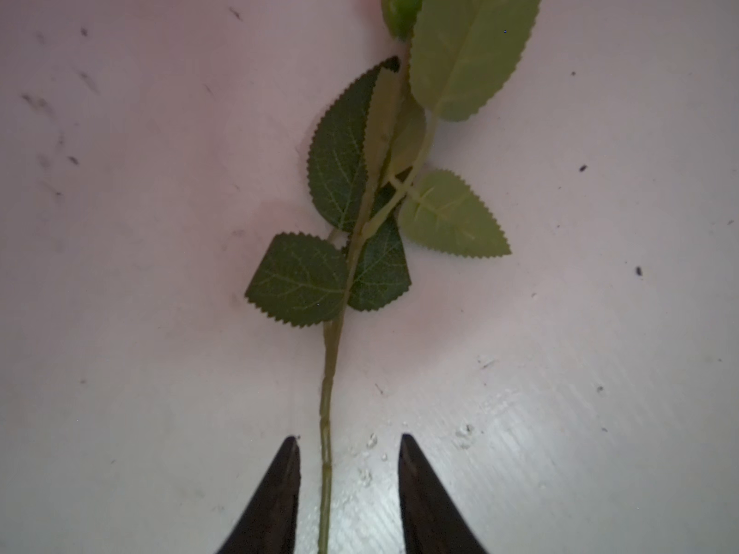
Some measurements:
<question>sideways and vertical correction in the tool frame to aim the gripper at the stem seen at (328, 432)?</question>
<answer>5 millimeters to the left, then 30 millimeters down.</answer>
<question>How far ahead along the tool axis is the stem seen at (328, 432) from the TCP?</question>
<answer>Approximately 31 millimeters.</answer>
